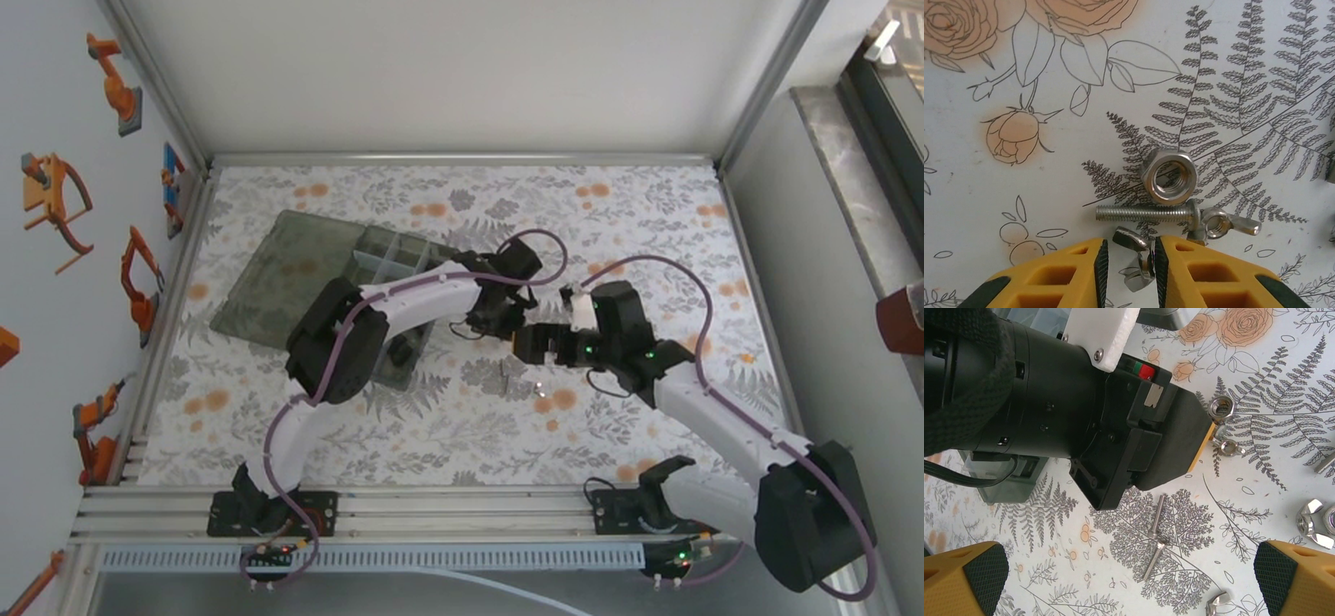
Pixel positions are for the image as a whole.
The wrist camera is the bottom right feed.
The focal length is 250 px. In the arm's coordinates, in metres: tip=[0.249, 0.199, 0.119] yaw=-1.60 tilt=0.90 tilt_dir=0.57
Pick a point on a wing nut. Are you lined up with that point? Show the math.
Wing nut: at (1212, 604)
Spot straight below the gripper: (1218, 540)
Offset right in the image ~ -0.005 m
Offset up in the image ~ -0.040 m
Image right, in the arm's axes = (cos(yaw), sin(yaw)) = (cos(-1.60), sin(-1.60)) = (-0.029, -1.000)
Image up, in the arm's axes = (-sin(yaw), cos(yaw)) = (1.000, -0.029)
Move = offset right * image right + offset up * image up = -0.005 * (-0.029, -1.000) + (-0.040) * (1.000, -0.029) = (-0.040, 0.006) m
New position = tip + move = (0.249, 0.199) + (-0.040, 0.006) = (0.209, 0.205) m
Length of the move = sqrt((-0.040)**2 + 0.006**2) = 0.040 m
Lined up (within 0.02 m)? 0.040 >= 0.02, so no
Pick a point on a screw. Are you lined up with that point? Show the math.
Screw: at (1325, 462)
Spot straight below the gripper: (1218, 540)
Offset right in the image ~ 0.068 m
Offset up in the image ~ 0.045 m
Image right, in the arm's axes = (cos(yaw), sin(yaw)) = (cos(-1.60), sin(-1.60)) = (-0.029, -1.000)
Image up, in the arm's axes = (-sin(yaw), cos(yaw)) = (1.000, -0.029)
Move = offset right * image right + offset up * image up = 0.068 * (-0.029, -1.000) + 0.045 * (1.000, -0.029) = (0.043, -0.069) m
New position = tip + move = (0.249, 0.199) + (0.043, -0.069) = (0.292, 0.130) m
Length of the move = sqrt(0.043**2 + (-0.069)**2) = 0.081 m
Lined up (within 0.02 m)? 0.081 >= 0.02, so no
